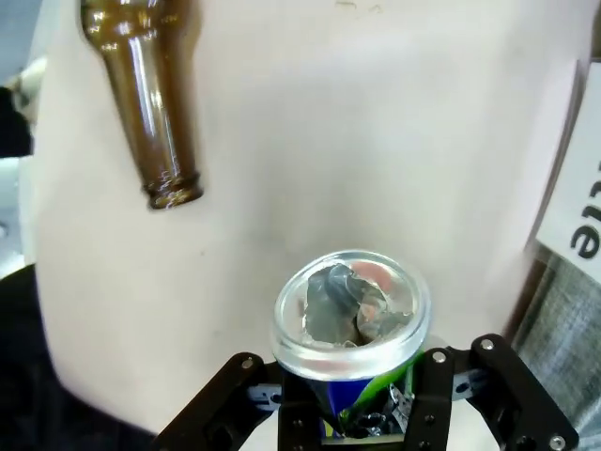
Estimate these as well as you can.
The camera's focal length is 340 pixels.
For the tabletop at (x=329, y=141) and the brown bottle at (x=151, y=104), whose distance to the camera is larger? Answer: The tabletop
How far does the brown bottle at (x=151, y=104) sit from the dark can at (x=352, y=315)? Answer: 10.7 centimeters
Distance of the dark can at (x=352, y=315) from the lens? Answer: 10.4 centimeters
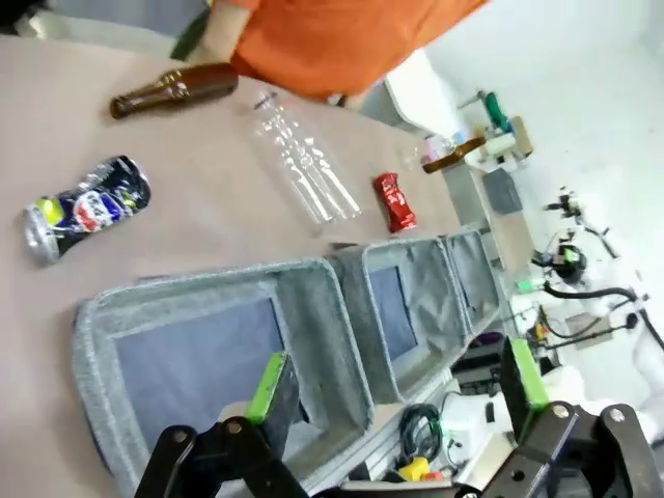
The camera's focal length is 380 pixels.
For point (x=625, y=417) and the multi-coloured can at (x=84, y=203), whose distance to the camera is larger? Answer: The multi-coloured can at (x=84, y=203)
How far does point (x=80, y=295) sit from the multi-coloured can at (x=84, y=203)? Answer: 8.4 centimeters
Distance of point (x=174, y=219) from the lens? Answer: 39.8 centimeters
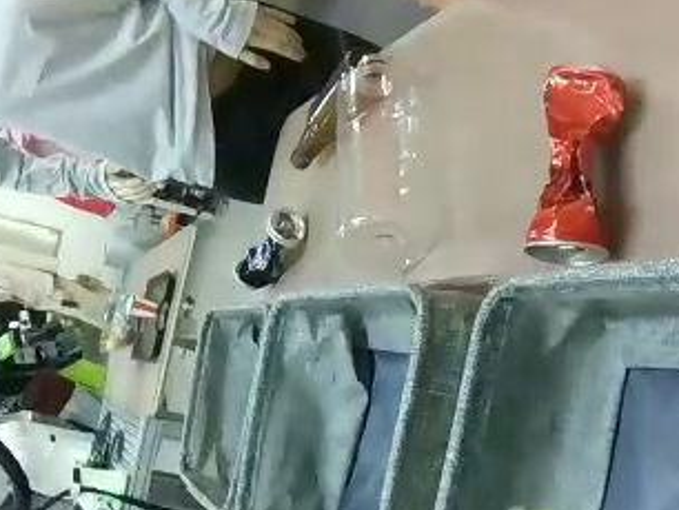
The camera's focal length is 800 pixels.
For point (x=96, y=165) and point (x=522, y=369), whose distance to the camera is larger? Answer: Point (x=96, y=165)
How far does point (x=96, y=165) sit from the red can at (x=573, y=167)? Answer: 104.0 centimeters
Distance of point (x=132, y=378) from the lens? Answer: 261.1 centimeters
